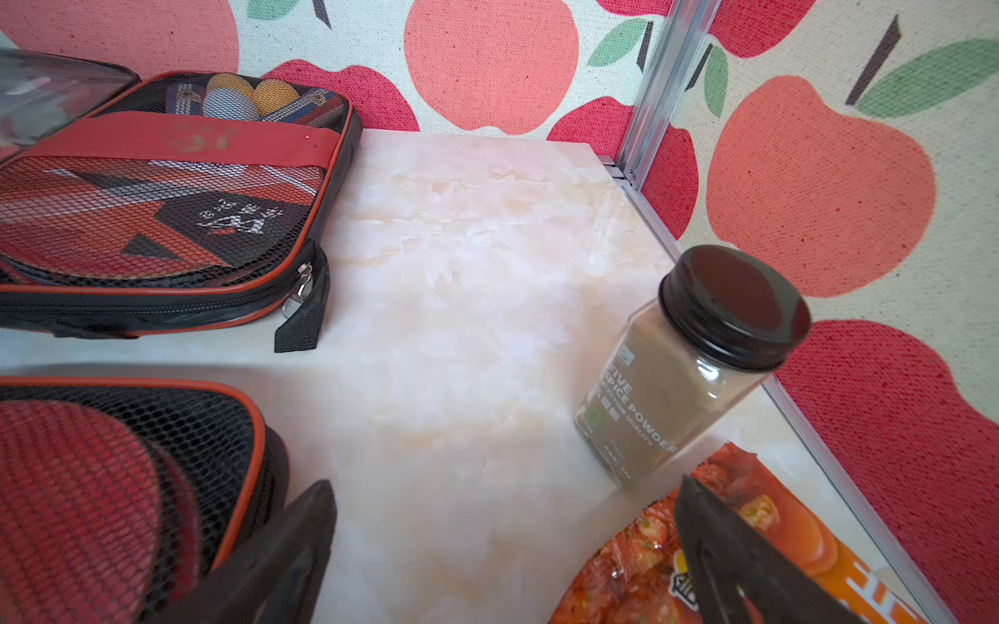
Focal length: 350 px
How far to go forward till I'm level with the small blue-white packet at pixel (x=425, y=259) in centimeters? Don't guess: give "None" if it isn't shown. None
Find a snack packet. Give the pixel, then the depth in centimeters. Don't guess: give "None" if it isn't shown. (x=649, y=567), 13.7 cm
